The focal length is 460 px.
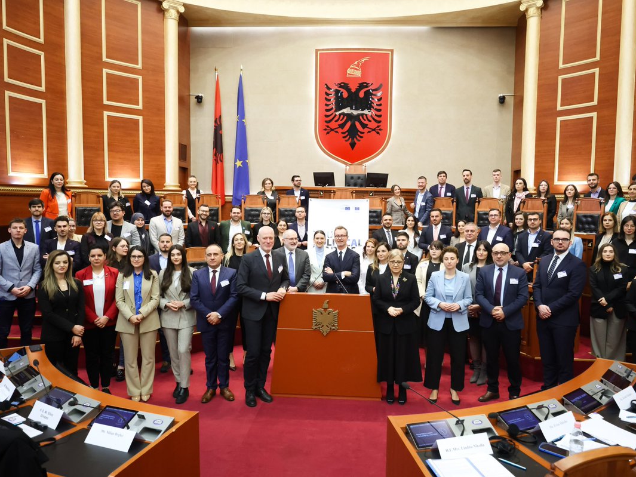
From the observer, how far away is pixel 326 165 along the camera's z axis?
10.5 m

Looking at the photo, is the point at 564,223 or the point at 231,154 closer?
the point at 564,223

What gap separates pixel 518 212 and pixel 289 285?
115 inches

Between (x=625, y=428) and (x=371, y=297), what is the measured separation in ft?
7.42

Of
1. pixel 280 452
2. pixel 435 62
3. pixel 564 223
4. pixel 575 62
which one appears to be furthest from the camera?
pixel 435 62

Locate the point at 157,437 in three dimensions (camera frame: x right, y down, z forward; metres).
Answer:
(-0.70, 0.87, 2.03)

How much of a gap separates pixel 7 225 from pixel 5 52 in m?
2.63

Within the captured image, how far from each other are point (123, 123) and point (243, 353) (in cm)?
580

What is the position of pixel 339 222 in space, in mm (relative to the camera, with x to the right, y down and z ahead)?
(281, -202, 5944)

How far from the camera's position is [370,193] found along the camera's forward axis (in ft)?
27.5

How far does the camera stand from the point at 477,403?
3.97m

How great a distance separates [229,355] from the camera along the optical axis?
4.16m

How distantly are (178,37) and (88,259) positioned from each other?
669 centimetres

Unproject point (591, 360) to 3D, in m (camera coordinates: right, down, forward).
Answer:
(2.69, 1.21, 4.45)

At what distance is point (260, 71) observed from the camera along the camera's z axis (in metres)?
10.4

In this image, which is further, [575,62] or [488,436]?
[575,62]

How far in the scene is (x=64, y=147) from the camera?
26.8 ft

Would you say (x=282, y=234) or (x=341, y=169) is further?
(x=341, y=169)

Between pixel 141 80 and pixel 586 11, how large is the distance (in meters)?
8.36

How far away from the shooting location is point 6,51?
7049 millimetres

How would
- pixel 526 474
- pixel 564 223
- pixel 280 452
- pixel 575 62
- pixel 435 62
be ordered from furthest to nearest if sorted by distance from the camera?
pixel 435 62
pixel 575 62
pixel 564 223
pixel 280 452
pixel 526 474

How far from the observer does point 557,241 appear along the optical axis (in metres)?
3.79

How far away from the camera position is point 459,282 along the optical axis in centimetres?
394
